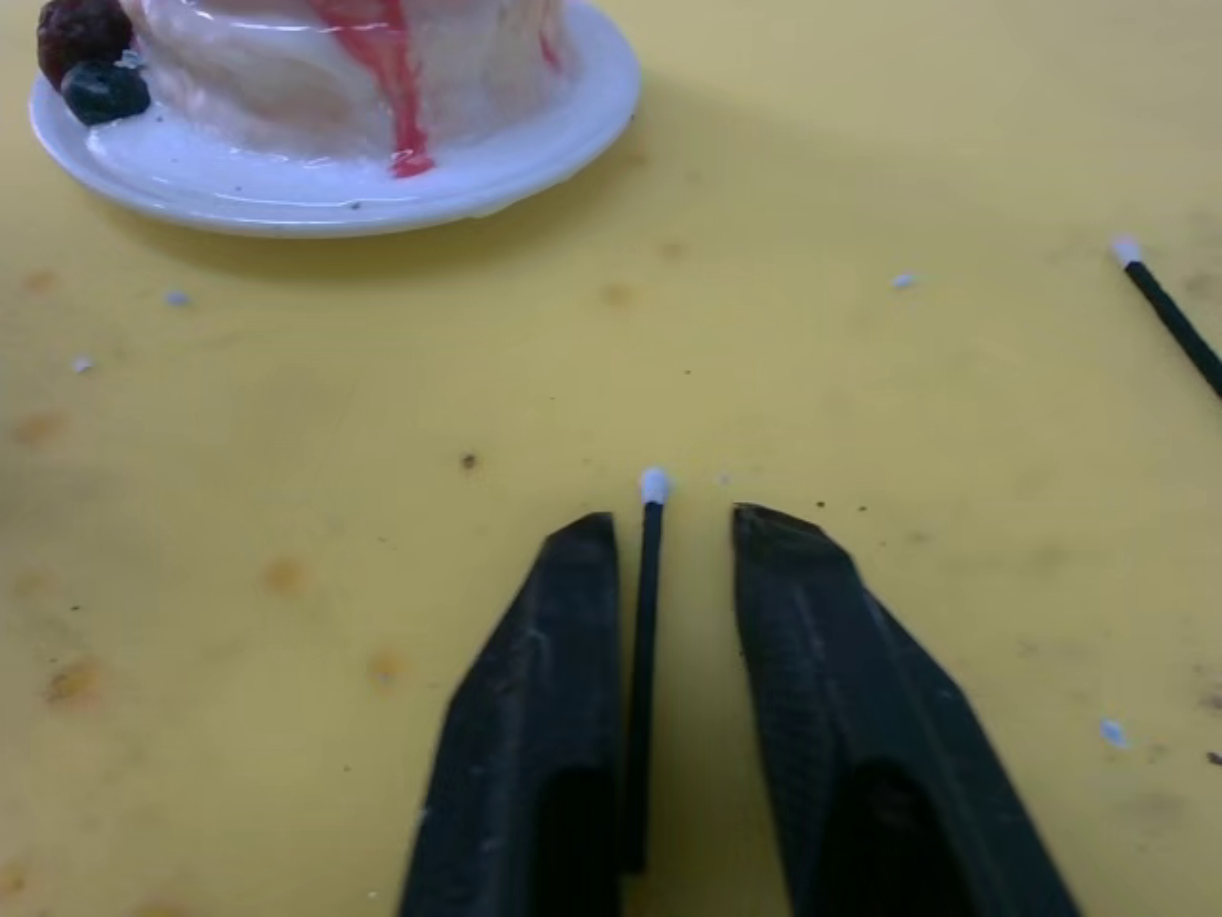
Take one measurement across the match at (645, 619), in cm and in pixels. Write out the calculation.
True size ≈ 5.4 cm
Opposite edges: (630, 876), (655, 468)
Size in pixels = √((655 − 630)² + (876 − 468)²) = 409 px
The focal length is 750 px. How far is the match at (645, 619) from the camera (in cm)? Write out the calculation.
Depth = focal length × true size / size in pixels = 750 × 5.4 / 409 = 9.9 cm
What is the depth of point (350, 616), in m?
0.096
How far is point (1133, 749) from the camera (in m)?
0.092
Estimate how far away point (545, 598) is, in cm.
8.2
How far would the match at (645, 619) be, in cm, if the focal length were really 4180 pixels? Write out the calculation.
Depth = focal length × true size / size in pixels = 4180 × 5.4 / 409 = 55.2 cm
